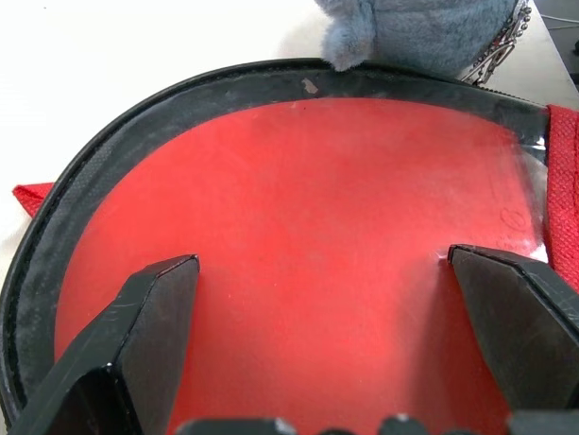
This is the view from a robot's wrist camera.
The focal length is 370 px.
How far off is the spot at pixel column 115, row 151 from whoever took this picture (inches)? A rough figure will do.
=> 5
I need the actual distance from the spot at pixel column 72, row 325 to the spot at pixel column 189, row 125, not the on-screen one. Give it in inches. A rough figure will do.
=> 3
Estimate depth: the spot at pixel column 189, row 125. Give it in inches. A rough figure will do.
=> 5
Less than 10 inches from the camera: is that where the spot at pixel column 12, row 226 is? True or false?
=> True
